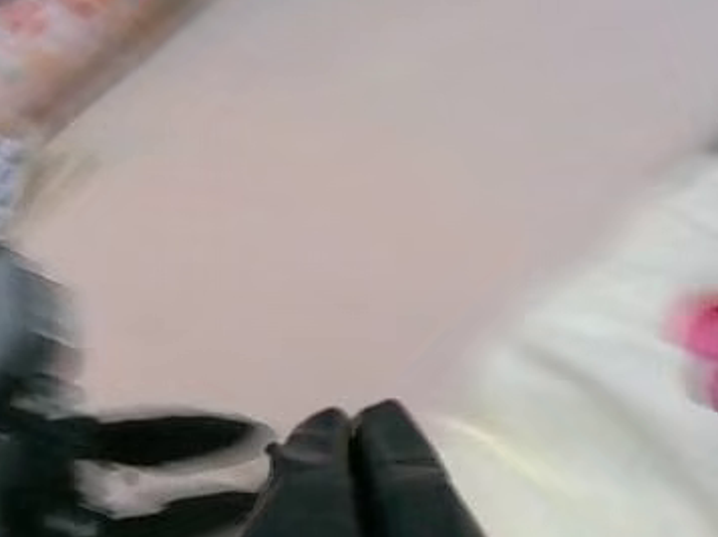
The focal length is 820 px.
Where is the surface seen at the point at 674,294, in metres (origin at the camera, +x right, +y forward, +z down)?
(0.107, 0.294, 0.010)

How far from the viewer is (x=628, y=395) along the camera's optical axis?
26.4 centimetres

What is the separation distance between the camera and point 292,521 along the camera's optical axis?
73mm

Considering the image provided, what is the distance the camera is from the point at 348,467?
8.5 cm

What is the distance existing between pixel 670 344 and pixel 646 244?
0.208 ft

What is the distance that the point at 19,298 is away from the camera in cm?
25.2

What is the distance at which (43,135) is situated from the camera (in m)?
1.034

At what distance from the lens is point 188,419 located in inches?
13.40

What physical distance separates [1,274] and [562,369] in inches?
7.41

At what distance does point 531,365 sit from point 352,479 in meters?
0.215

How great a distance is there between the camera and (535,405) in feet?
0.905

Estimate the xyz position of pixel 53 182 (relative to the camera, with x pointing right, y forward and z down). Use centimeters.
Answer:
(-35.4, 92.8, -10.0)

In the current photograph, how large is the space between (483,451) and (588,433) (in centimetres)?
3.3

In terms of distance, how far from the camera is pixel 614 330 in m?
0.289

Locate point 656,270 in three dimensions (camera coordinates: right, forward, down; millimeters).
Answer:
(106, 311, 1)

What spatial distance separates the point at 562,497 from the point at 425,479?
0.182 meters

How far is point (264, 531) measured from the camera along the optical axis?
0.238ft
